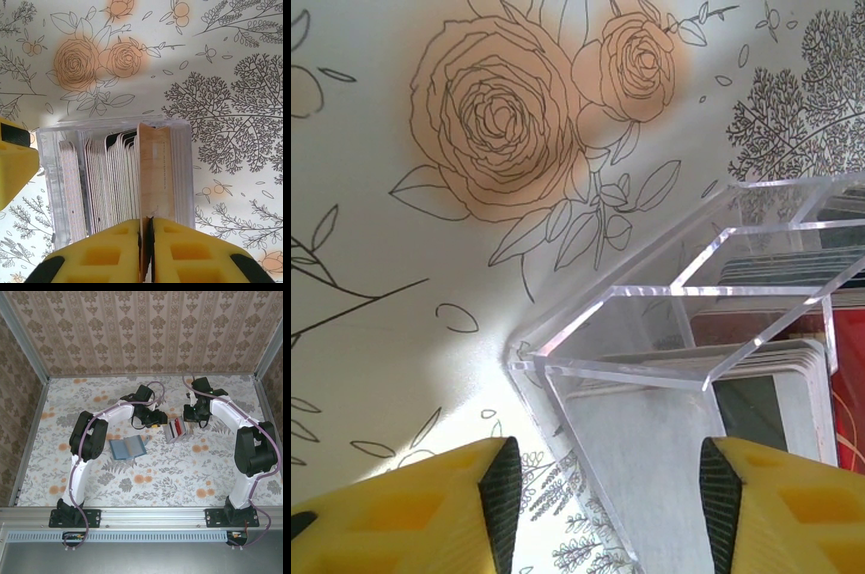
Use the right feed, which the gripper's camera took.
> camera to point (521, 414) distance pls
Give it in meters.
I'd estimate 0.116 meters.
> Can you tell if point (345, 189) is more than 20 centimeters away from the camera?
no
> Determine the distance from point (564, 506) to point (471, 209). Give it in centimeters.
8.6 centimeters
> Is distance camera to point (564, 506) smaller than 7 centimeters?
no
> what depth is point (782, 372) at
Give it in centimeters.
That's 9.3 centimeters.
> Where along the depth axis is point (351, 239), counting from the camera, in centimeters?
8.7 centimeters, roughly.
